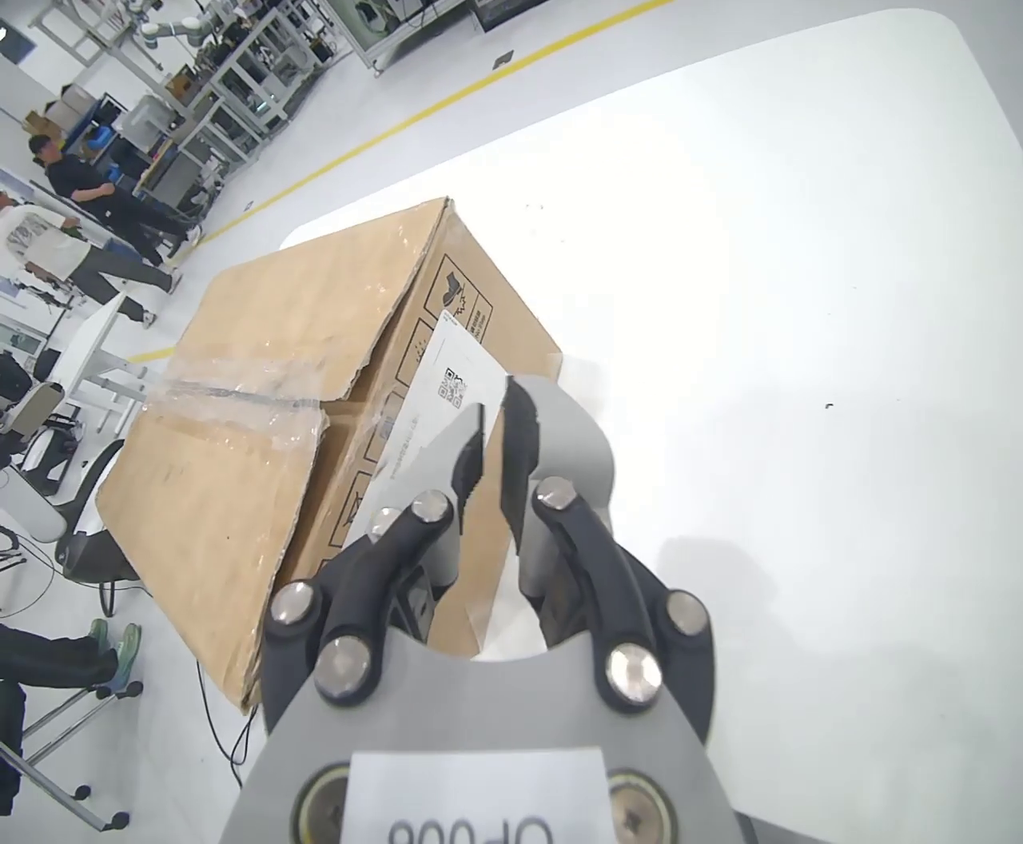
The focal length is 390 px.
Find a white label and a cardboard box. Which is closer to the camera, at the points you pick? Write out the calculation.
White label: at (456, 373), depth ~ 21.4 cm
Cardboard box: at (240, 479), depth ~ 19.2 cm
Compare the depths: 19.2 < 21.4
Closer: cardboard box
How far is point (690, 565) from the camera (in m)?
0.216
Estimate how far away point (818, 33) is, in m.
0.301
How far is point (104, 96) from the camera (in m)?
3.966
